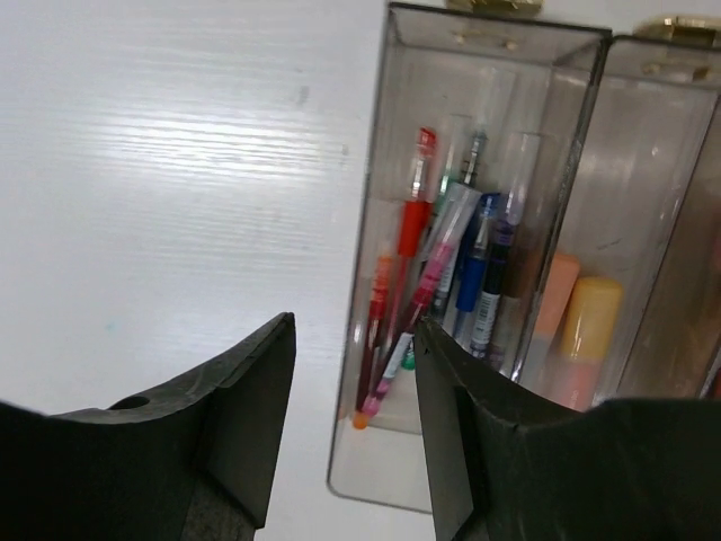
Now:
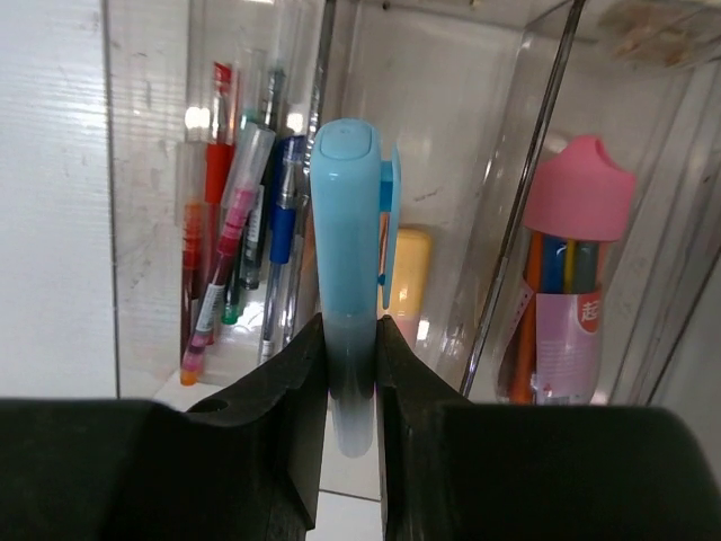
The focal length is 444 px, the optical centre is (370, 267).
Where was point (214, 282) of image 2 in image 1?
[407, 330]
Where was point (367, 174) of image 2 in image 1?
moved
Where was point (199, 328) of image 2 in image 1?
[387, 375]
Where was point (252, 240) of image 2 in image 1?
[443, 290]
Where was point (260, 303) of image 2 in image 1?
hidden
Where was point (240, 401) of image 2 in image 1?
on the gripper
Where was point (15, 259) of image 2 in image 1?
[198, 311]
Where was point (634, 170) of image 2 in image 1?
out of view
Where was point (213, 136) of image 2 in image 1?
[413, 195]
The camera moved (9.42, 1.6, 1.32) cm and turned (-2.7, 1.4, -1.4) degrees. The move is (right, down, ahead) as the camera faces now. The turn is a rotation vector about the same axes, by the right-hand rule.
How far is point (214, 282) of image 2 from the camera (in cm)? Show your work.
Match in image 1: (407, 330)
Lens distortion: small
With the camera's turn undone = (407, 330) rotated by (2.7, -1.4, 1.4) degrees = (395, 309)
Shift in x = 395 - 214 = 181 px
Pixels from centre = 395 - 370 = 25 px
Depth = (focal length * move right - pixels from centre * move ahead) / shift = (444 * 9.42 - 25 * 1.32) / 181 = (4182.48 - 33) / 181 = 4149.48 / 181 = 22.9 cm
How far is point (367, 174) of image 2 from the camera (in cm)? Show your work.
Match in image 1: it moved, so can't triangulate
Estimated depth ≈ 8.4 cm
